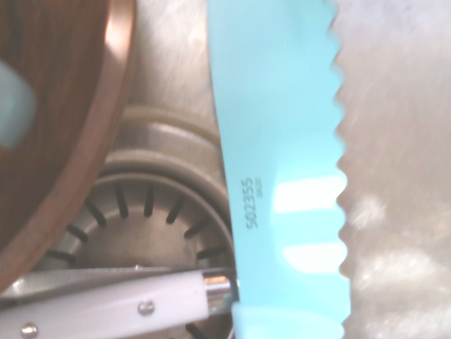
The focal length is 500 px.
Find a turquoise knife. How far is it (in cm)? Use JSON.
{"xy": [279, 141], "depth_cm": 18.0}
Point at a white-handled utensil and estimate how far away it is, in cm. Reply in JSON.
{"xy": [98, 313], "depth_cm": 15.9}
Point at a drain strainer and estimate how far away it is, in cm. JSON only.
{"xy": [155, 215], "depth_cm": 19.0}
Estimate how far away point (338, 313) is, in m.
0.175
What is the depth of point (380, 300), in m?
0.175
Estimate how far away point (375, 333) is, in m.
0.173
